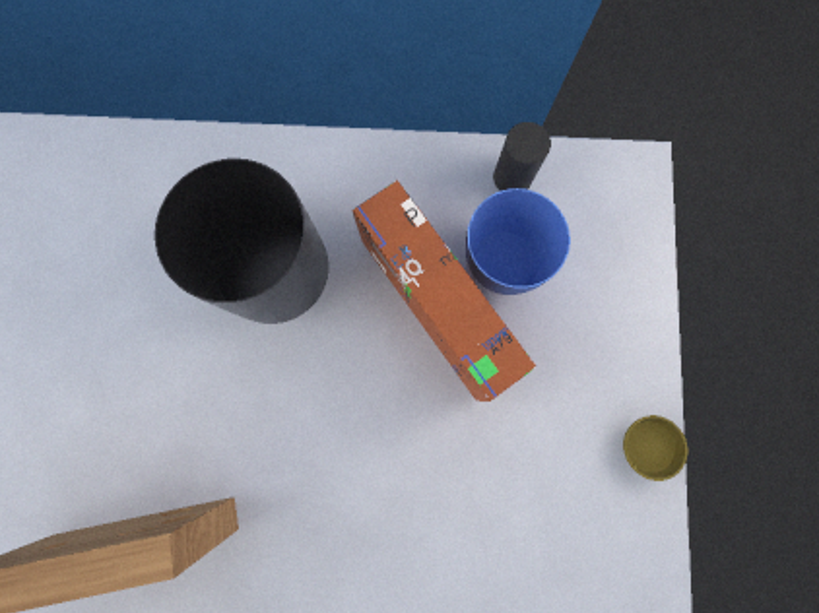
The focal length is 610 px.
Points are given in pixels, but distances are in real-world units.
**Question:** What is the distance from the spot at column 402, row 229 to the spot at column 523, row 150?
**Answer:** 0.13 m

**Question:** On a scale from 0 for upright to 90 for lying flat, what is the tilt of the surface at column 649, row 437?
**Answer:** 90°

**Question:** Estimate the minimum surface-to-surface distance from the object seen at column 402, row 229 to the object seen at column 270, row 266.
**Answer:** 0.03 m

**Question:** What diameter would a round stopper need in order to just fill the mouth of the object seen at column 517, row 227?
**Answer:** 0.08 m

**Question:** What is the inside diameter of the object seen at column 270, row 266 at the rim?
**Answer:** 0.11 m

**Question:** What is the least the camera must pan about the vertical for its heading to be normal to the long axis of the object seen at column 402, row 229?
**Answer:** 55°

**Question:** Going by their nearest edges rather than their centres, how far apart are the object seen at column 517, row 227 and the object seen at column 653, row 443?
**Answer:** 0.15 m

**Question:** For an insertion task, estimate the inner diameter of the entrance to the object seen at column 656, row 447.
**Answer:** 0.05 m

